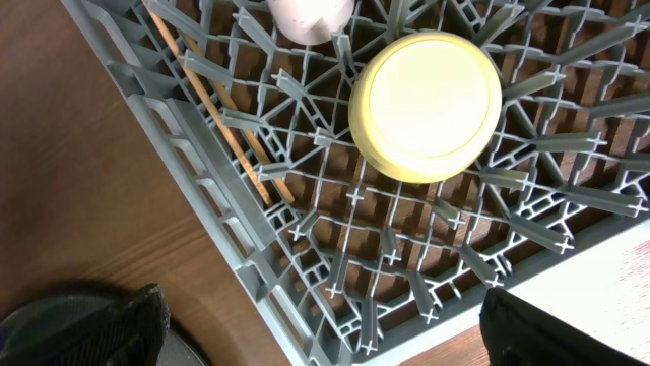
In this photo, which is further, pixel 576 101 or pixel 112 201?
pixel 112 201

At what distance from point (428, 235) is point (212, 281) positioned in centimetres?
24.2

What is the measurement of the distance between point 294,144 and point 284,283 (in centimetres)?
13.5

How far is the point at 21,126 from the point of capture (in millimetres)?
392

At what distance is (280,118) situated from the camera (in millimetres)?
334

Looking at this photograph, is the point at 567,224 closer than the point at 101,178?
Yes

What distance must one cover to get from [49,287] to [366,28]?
48.1 cm

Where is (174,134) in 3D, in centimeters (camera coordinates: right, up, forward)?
(-12.7, 4.1, 28.3)

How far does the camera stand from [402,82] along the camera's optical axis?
232 millimetres

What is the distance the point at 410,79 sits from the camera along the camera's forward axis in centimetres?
23.1

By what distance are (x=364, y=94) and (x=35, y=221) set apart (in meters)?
0.43

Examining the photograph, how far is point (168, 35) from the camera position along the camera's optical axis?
0.28 metres

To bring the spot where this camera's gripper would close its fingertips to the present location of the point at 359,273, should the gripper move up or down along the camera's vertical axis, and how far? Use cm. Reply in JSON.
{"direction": "down", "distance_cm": 6.2}

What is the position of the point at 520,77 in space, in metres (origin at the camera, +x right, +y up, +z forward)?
(0.184, 0.097, 0.303)

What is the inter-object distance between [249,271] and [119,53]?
0.21m

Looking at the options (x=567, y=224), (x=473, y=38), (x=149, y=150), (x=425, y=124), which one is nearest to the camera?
(x=425, y=124)

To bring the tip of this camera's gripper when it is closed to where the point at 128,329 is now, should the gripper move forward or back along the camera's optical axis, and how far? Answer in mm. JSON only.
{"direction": "back", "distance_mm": 18}

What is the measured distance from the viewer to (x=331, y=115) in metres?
0.32

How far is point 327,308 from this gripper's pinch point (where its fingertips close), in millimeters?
270

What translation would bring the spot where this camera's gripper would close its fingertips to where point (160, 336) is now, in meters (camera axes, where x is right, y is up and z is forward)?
(-0.046, -0.009, -0.001)

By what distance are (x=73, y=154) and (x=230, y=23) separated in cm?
24.2

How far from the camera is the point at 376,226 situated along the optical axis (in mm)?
339

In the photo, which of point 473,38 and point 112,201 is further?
point 112,201

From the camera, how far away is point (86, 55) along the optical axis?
1.218ft

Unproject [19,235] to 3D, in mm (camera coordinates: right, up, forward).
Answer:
(-376, -66, 406)

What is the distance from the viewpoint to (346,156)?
1.105ft

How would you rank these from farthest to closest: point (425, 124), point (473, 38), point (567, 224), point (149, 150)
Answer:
point (149, 150) > point (567, 224) > point (473, 38) > point (425, 124)
